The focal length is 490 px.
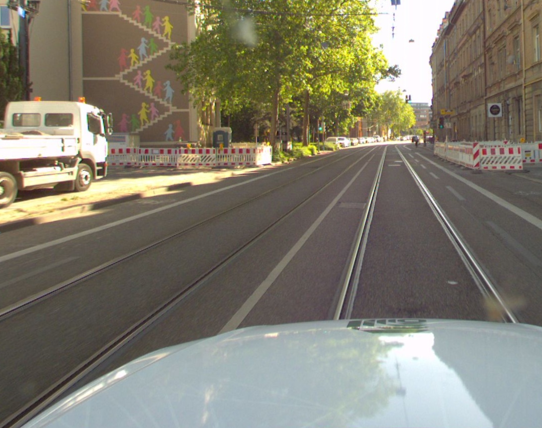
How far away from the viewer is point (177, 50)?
33.0 metres

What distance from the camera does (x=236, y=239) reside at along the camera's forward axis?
7777 mm

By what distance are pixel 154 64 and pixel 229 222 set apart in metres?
26.8

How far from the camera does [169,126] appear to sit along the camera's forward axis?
3375 centimetres

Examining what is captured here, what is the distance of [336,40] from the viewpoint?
94.7 ft

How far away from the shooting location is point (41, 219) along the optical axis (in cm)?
1112

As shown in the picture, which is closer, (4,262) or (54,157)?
(4,262)

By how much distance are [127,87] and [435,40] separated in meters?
54.6

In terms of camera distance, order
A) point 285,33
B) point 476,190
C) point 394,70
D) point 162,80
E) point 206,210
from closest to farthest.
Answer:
point 206,210, point 476,190, point 285,33, point 162,80, point 394,70

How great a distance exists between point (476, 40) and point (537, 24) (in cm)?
1713

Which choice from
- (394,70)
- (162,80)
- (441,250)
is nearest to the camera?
(441,250)

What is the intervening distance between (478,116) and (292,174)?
81.7 feet

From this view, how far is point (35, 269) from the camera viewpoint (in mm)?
6702

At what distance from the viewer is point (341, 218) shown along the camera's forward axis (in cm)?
912

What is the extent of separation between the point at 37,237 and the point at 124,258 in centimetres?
290

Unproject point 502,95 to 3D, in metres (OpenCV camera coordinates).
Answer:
(15.20, -7.53, 28.99)

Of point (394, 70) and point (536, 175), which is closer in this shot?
point (536, 175)

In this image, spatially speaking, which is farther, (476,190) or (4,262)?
(476,190)

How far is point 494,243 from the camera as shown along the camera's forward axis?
6.33 metres

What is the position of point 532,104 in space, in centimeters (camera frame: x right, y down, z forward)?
(1367, -549, 2283)

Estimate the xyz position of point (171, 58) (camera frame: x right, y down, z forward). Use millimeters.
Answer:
(-5643, -9116, 29669)

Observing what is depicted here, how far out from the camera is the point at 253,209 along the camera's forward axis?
35.2 ft

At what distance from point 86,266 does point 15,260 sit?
46.7 inches
